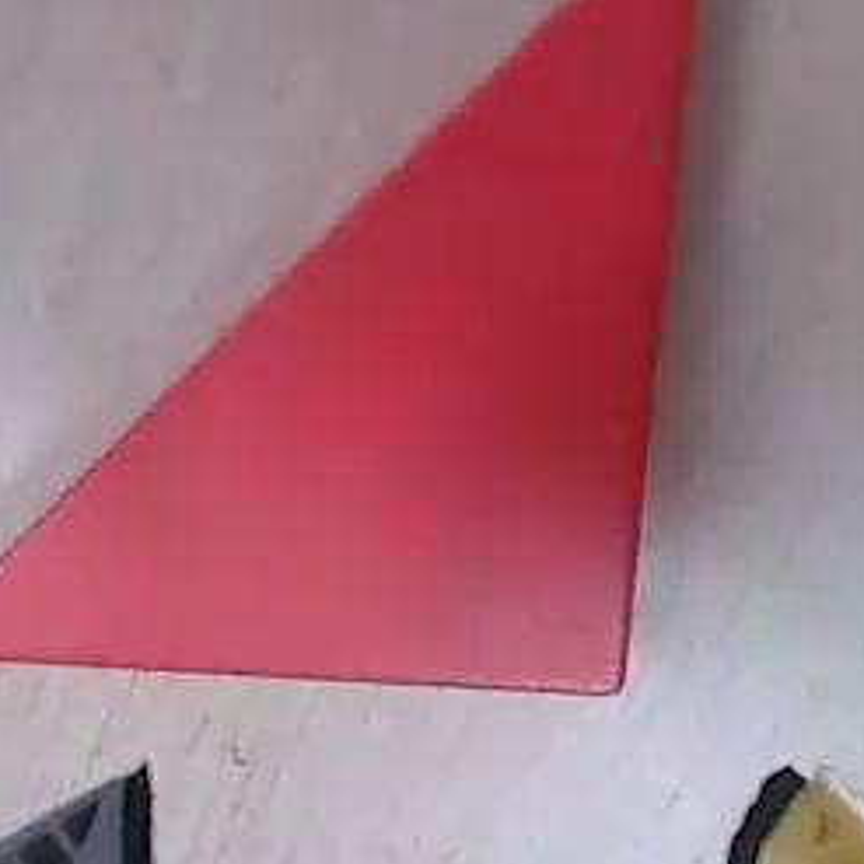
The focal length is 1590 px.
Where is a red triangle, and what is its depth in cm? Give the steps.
Location: (390, 487)
Edge pixels: (306, 260), (631, 592)
Apparent size = sqrt((631 - 306)^2 + (592 - 260)^2) = 465 px
True size: about 4.2 cm
Distance = focal length * true size / apparent size = 1590 * 4.2 / 465 = 14.4 cm
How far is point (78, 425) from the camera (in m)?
0.155
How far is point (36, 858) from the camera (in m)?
0.116
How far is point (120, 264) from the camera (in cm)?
14.9
